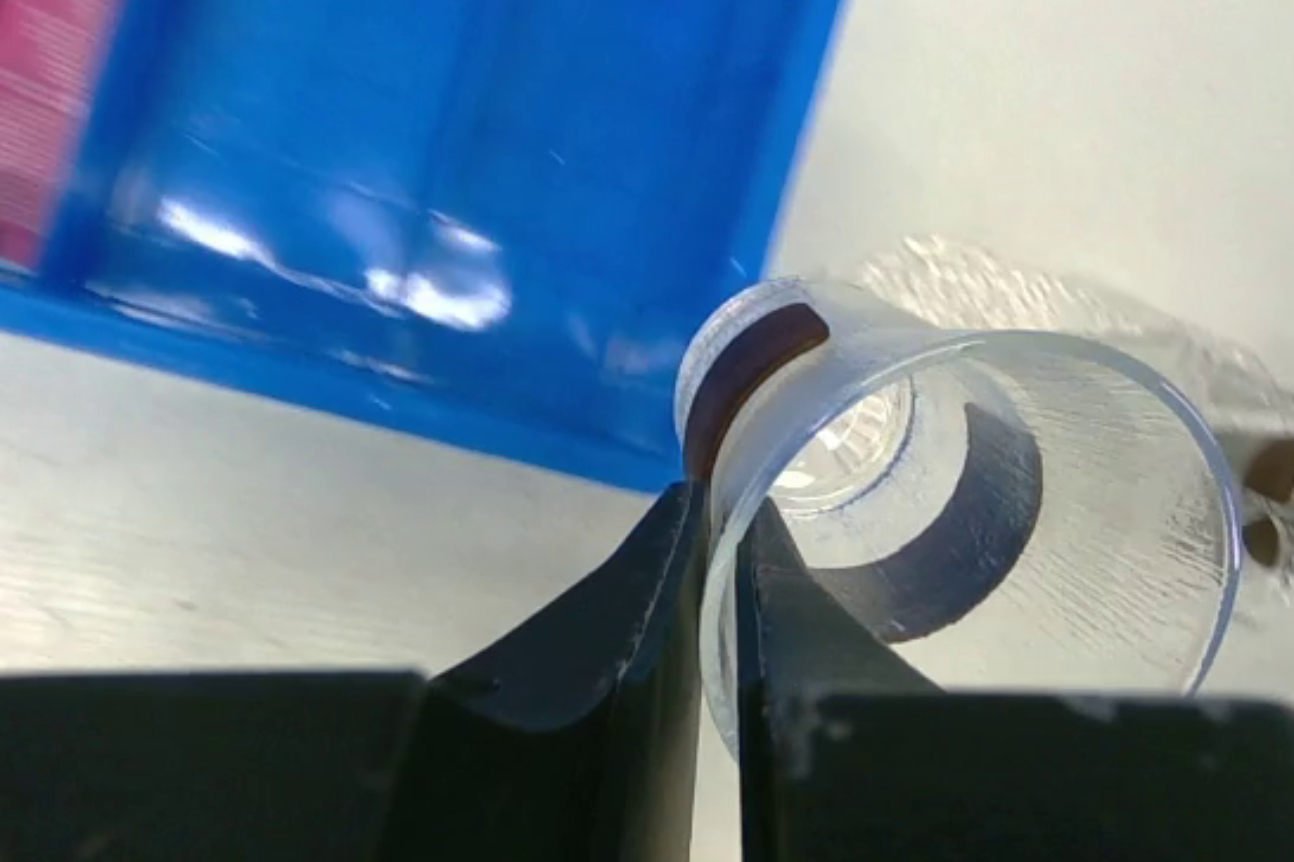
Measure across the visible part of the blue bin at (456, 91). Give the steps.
Physical size ≈ 18.6 cm
Edges: (126, 7), (786, 178)
Apparent size = √((786 − 126)² + (178 − 7)²) = 682 px
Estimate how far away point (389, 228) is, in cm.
30.6
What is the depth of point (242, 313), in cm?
29.0
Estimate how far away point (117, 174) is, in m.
0.27
